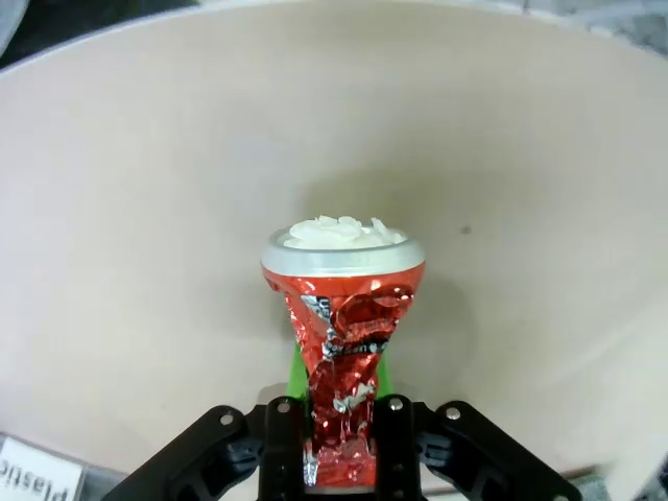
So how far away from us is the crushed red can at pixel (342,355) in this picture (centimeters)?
About 10.5 centimeters
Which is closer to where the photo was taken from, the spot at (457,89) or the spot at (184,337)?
The spot at (457,89)
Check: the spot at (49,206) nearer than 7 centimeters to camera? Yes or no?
No
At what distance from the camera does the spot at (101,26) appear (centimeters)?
About 13.0 centimeters
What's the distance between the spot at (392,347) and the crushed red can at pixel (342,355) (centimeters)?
About 8.4 centimeters
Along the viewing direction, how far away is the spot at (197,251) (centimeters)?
About 16.5 centimeters
